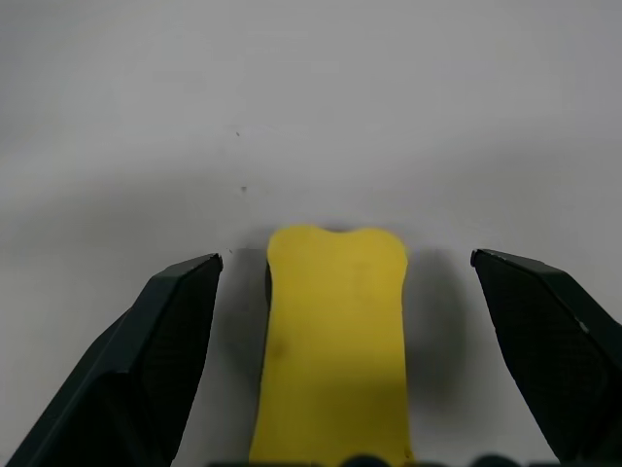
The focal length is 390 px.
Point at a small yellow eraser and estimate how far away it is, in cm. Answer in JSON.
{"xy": [334, 341], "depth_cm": 9.5}
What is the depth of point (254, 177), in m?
0.139
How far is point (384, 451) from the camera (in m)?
0.080
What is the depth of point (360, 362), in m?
0.093
